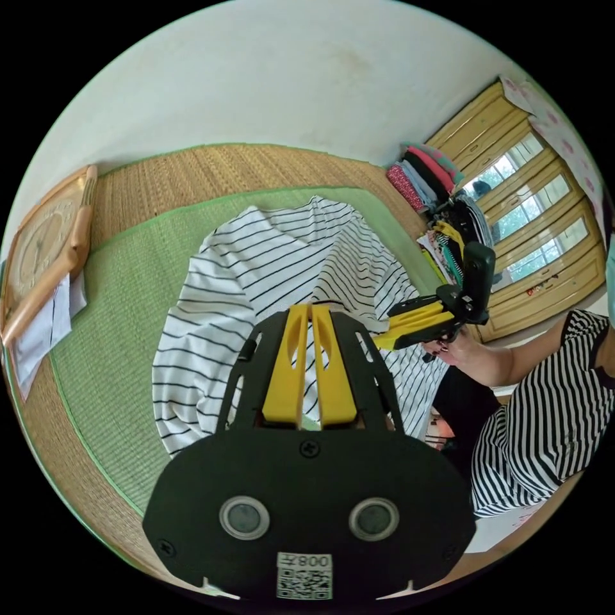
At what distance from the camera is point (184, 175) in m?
0.348

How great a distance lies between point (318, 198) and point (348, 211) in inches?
5.29

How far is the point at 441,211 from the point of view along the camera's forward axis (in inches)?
41.39

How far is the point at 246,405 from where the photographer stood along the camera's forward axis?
0.063m

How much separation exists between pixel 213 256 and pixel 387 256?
57.4 cm

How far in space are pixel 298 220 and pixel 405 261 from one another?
510mm

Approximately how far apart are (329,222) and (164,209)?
0.475 m

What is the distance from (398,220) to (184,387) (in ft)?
3.715

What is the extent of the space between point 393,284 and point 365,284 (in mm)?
140

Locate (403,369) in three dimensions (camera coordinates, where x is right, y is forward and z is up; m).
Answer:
(0.273, 0.469, -0.165)

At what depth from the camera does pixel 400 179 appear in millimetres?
1050

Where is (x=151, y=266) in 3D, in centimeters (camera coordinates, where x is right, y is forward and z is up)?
(-31.1, 26.6, 9.3)

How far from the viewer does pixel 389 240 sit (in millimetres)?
699

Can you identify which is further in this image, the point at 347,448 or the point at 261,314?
the point at 261,314

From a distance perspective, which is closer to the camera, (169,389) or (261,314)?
(169,389)

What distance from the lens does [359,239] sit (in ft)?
1.879

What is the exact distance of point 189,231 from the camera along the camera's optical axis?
0.323 metres

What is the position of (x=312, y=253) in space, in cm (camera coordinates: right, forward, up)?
(0.7, 45.1, 15.5)

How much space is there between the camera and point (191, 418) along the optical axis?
0.717ft

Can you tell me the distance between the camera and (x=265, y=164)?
510 millimetres

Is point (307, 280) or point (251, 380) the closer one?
point (251, 380)

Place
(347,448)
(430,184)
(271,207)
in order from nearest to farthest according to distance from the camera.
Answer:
(347,448)
(271,207)
(430,184)

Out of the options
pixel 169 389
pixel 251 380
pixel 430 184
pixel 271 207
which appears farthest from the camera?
pixel 430 184
